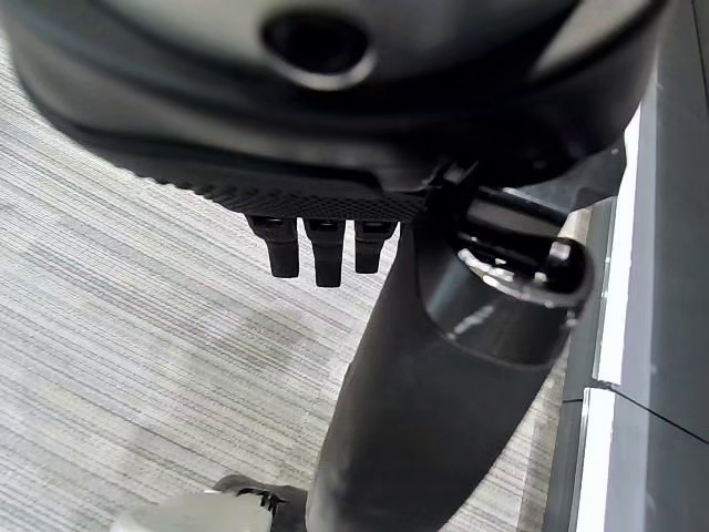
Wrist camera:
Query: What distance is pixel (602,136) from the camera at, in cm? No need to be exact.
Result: Roughly 6 cm from the viewpoint.
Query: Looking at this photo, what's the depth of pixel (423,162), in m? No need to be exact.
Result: I'd say 0.06 m.
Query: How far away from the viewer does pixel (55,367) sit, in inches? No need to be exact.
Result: It's roughly 19 in from the lens.
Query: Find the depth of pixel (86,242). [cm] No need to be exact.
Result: The camera is 55 cm from pixel (86,242).
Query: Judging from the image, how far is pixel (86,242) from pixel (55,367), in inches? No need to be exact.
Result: Just about 8 in.
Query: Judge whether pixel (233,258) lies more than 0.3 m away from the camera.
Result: Yes
